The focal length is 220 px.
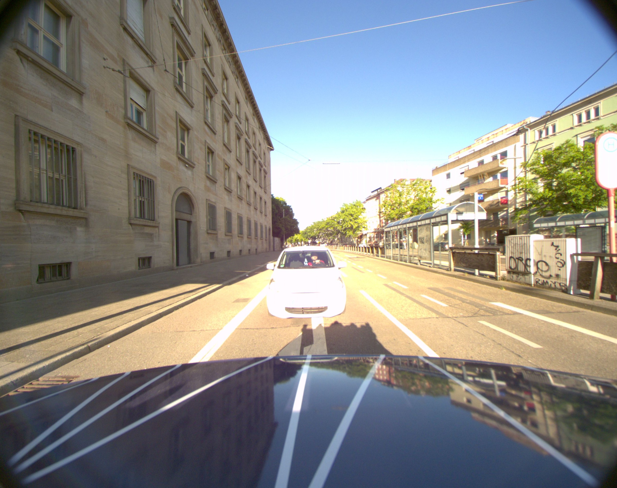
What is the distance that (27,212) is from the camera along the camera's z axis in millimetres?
5627

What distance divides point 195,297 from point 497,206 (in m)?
38.5

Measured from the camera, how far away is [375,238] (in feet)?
214

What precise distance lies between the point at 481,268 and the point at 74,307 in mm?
12344

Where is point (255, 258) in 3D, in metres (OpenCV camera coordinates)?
(-5.74, 1.27, 23.07)

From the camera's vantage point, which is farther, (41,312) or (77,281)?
(77,281)

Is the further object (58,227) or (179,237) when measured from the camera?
(179,237)

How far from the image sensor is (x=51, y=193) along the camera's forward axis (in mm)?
6402

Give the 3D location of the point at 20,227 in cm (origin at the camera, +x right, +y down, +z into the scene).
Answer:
(-744, -49, 557)

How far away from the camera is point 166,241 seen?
1115cm

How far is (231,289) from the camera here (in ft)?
27.9

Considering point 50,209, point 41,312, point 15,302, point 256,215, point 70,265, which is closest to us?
point 41,312

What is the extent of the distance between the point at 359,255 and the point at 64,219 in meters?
22.6

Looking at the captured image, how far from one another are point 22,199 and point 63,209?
122 centimetres

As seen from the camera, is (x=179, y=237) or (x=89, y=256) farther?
(x=179, y=237)

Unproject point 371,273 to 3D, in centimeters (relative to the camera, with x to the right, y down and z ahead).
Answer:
(318, 142, 1121)

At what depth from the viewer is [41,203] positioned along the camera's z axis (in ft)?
20.2

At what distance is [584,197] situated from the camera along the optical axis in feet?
59.5

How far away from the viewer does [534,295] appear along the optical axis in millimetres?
5785

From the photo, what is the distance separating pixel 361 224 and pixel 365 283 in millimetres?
57165

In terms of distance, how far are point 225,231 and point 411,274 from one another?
15.1 m

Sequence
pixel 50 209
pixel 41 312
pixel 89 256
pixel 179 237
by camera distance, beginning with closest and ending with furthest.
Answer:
1. pixel 41 312
2. pixel 50 209
3. pixel 89 256
4. pixel 179 237

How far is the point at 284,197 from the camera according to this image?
203ft
